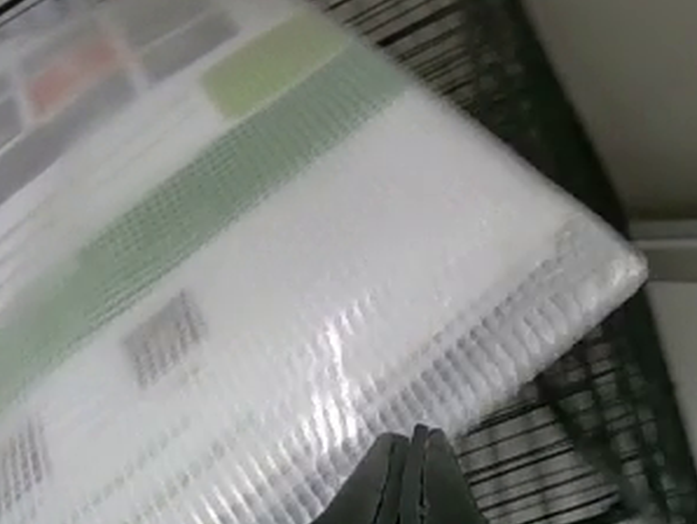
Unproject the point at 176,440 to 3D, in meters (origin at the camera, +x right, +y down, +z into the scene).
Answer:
(-0.034, 0.036, 0.186)

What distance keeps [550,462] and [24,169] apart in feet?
0.867

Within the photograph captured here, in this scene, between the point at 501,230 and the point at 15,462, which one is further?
the point at 15,462

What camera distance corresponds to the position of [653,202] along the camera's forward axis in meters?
0.507

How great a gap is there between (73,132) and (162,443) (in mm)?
138

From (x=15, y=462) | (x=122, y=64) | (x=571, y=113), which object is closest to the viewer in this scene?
(x=15, y=462)

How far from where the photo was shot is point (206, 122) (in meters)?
0.257

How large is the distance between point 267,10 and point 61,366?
12.8 centimetres

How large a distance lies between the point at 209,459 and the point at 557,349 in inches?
2.76

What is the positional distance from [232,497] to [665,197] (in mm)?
390

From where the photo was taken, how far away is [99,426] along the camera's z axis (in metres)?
0.202

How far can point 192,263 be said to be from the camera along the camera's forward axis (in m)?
0.220

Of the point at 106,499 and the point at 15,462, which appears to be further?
the point at 15,462

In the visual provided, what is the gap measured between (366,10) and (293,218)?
259 millimetres

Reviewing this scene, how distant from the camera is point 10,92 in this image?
341 mm

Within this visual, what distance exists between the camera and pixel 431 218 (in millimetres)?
187

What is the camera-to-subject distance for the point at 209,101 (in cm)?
26.3

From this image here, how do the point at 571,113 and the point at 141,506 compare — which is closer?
the point at 141,506

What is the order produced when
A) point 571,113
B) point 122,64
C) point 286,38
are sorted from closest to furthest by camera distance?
point 286,38 → point 122,64 → point 571,113

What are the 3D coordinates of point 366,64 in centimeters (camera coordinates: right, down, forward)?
(0.5, -4.9, 23.8)

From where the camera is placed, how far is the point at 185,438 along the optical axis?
0.607ft

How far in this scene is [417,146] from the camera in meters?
0.205

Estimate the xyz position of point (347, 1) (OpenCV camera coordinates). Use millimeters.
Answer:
(1, -121, 442)
